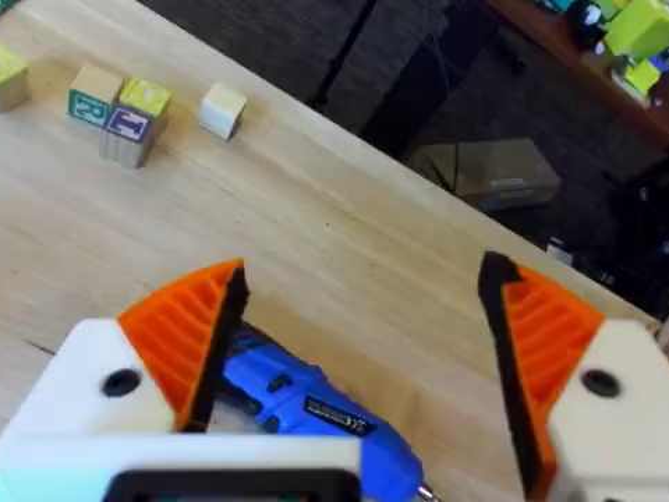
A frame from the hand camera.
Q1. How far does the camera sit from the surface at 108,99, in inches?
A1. The camera is 15.3 inches from the surface at 108,99.

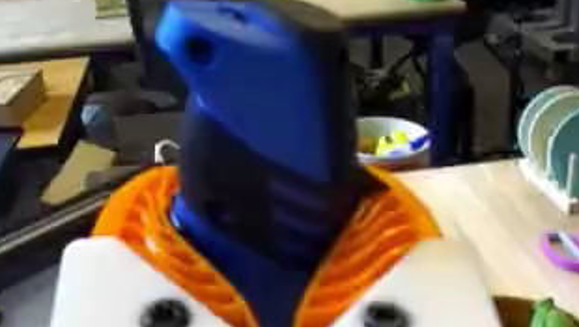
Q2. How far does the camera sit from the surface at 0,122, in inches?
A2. The camera is 52.5 inches from the surface at 0,122.

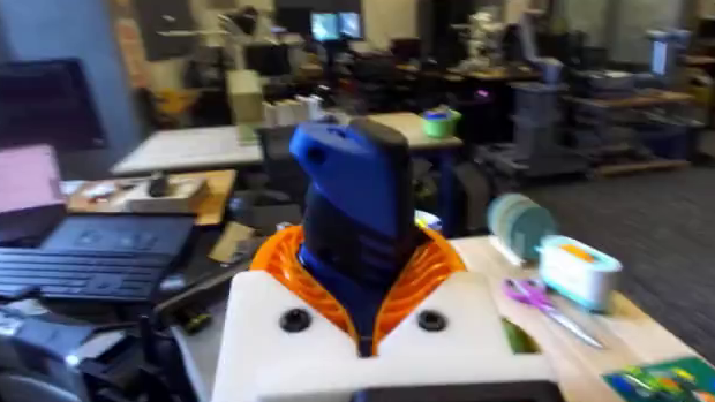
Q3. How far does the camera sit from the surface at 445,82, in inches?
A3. The camera is 173.1 inches from the surface at 445,82.

